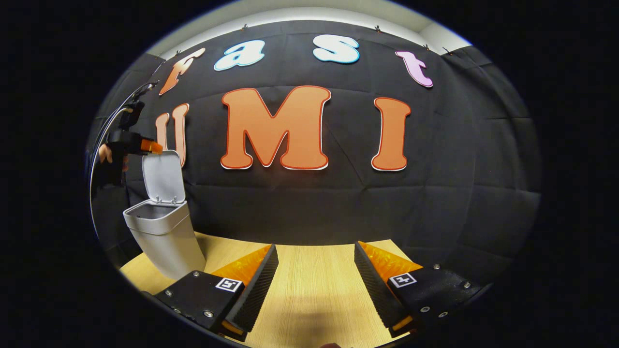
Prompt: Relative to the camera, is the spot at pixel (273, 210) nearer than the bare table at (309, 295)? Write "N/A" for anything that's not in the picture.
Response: No.

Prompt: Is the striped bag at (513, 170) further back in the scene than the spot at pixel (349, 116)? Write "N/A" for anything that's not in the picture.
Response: N/A

